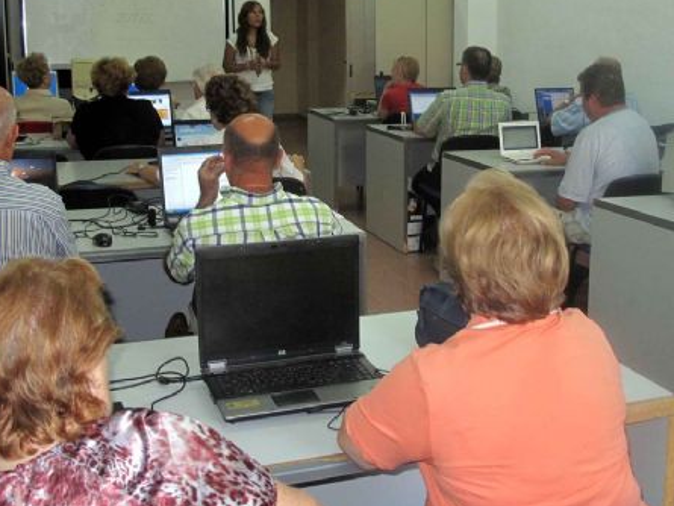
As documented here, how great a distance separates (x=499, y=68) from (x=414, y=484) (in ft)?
15.3

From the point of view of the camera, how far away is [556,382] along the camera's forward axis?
1.49m

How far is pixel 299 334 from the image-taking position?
2.10 metres

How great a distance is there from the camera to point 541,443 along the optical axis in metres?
1.48

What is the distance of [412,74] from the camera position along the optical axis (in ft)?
23.3

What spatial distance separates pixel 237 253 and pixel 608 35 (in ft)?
16.7

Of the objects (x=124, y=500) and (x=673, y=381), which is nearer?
(x=124, y=500)

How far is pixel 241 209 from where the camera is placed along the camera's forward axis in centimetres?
270

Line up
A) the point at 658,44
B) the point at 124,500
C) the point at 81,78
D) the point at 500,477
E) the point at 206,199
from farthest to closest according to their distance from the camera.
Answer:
the point at 81,78
the point at 658,44
the point at 206,199
the point at 500,477
the point at 124,500

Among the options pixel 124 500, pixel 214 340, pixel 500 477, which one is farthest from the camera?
pixel 214 340

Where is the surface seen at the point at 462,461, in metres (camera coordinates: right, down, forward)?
(0.20, 0.33, 1.50)

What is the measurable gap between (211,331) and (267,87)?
602cm

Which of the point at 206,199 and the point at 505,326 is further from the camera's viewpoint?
the point at 206,199

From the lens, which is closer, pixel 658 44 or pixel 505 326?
pixel 505 326

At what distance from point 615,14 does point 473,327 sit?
5.29 meters

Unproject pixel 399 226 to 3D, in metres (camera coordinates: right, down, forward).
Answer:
(0.42, -0.18, 6.40)

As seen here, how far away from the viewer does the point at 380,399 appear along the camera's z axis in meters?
1.58

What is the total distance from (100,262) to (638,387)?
2.17 metres

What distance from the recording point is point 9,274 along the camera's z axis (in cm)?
122

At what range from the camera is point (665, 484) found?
214 cm

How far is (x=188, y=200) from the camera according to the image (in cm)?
385

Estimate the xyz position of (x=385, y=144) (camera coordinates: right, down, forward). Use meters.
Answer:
(0.34, -0.76, 6.56)

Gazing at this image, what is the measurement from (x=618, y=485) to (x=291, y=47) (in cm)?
1268
